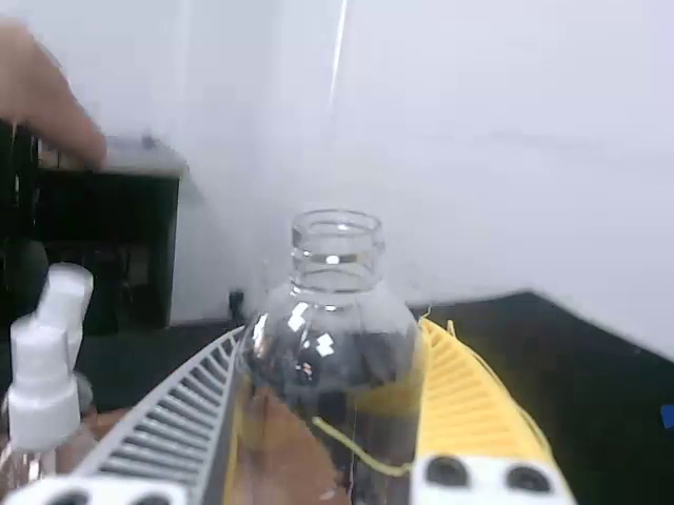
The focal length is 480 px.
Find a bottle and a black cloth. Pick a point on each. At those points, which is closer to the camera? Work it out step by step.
Bottle: at (331, 358), depth ≈ 9.9 cm
Black cloth: at (595, 389), depth ≈ 50.5 cm
Compare the depths: 9.9 < 50.5
Closer: bottle
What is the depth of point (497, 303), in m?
0.709
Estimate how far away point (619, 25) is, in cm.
66.5
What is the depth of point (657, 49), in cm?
63.3
